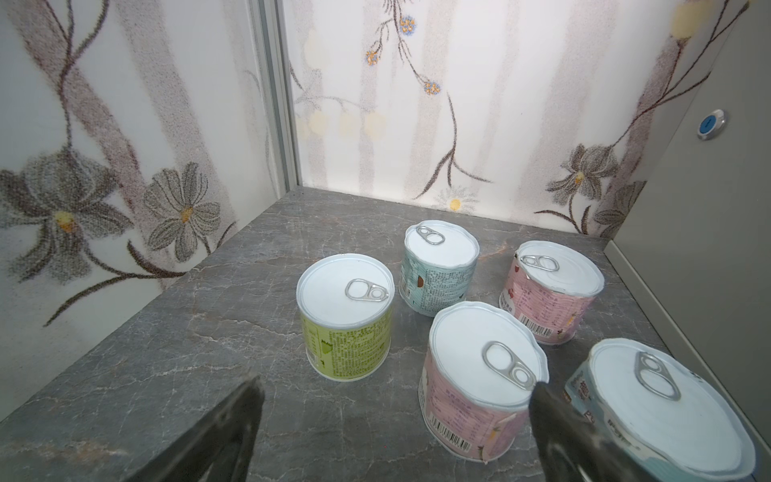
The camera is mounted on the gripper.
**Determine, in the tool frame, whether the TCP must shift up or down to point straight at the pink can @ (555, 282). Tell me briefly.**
Move the gripper down.

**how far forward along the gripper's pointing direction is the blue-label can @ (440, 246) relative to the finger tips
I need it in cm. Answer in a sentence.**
The blue-label can @ (440, 246) lies ahead of the gripper tips, along the gripper axis, by 17.0 cm.

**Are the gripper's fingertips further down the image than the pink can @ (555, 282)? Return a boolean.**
True.

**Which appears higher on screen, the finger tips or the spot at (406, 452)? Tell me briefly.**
In the image, the finger tips appear higher than the spot at (406, 452).

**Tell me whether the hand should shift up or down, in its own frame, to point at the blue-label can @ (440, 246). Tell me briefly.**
Move down.

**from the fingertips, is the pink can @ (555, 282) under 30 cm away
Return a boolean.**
True

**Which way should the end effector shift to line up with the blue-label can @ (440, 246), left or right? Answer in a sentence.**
With the gripper as reference, the blue-label can @ (440, 246) sits to the right.

